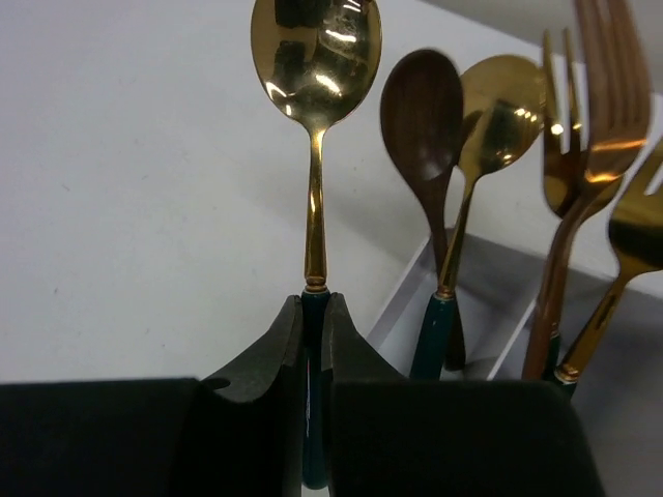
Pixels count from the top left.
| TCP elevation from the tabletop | 9.9 cm |
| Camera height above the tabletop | 24.4 cm |
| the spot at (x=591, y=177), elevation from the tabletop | 12.8 cm |
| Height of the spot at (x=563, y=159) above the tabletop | 12.7 cm |
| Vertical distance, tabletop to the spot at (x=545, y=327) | 8.0 cm |
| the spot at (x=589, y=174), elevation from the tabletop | 12.8 cm |
